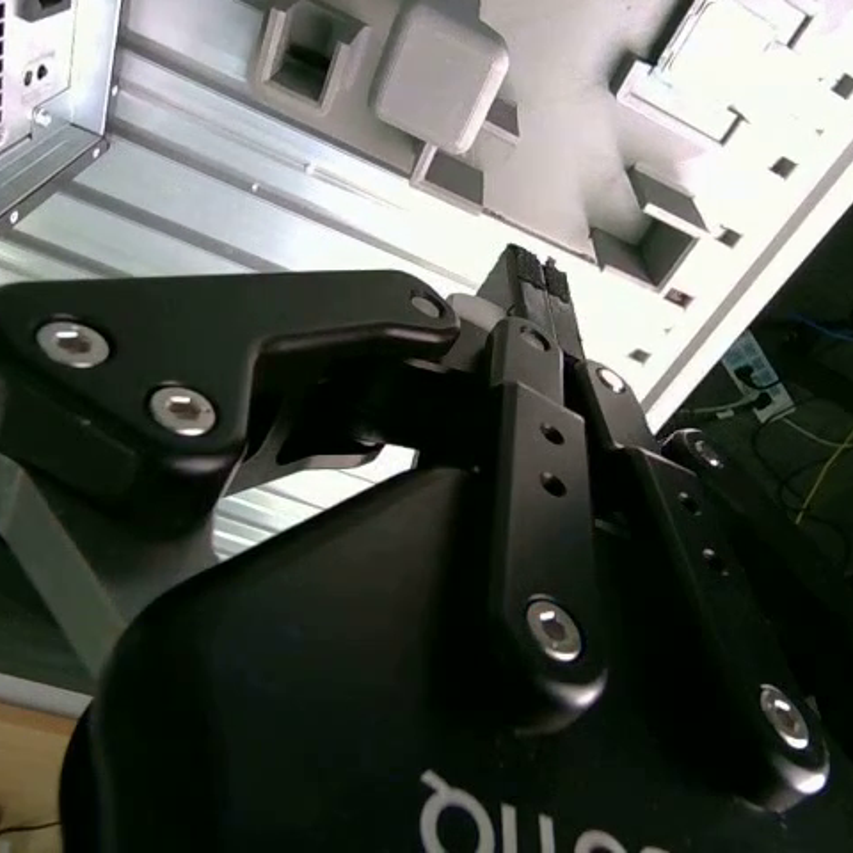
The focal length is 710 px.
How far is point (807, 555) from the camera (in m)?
0.116
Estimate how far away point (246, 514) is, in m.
0.483
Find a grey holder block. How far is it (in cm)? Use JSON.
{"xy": [445, 63], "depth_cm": 17.0}
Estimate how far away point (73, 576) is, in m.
0.072
